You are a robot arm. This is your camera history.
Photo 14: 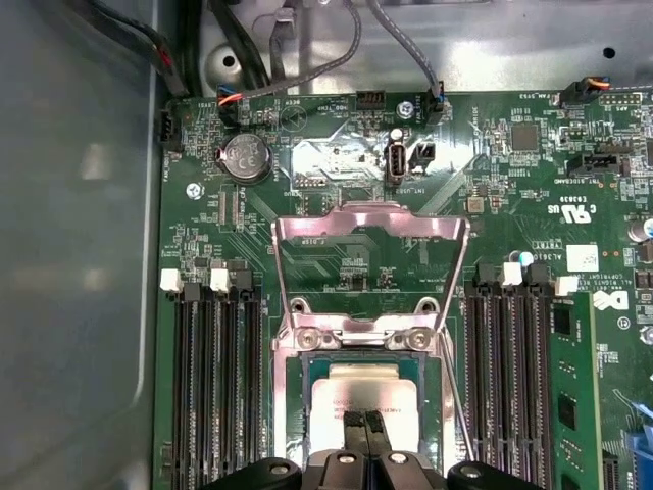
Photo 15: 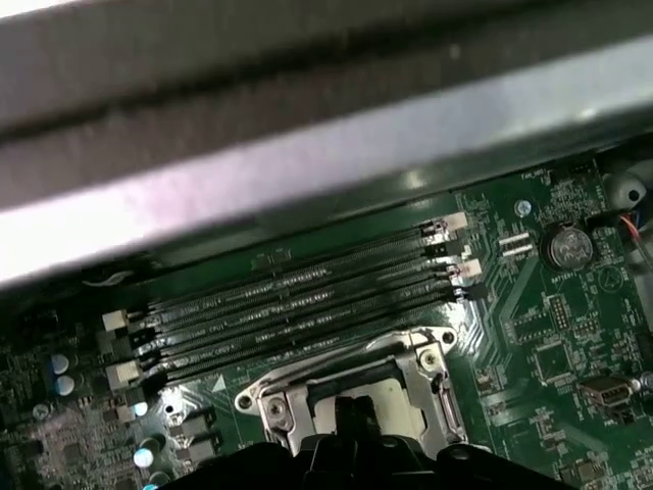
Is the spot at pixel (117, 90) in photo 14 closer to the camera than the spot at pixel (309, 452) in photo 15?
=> No.
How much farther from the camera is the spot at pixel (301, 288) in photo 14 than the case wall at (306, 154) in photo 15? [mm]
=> 144 mm.
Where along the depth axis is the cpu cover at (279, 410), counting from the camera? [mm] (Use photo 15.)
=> Roughly 172 mm.
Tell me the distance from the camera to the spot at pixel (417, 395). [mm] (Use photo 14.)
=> Roughly 166 mm.
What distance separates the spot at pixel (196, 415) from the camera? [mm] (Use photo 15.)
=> Roughly 171 mm.
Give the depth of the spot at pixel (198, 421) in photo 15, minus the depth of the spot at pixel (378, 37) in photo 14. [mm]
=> -30 mm.
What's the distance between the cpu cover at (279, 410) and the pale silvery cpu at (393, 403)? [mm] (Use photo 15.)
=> Roughly 49 mm.
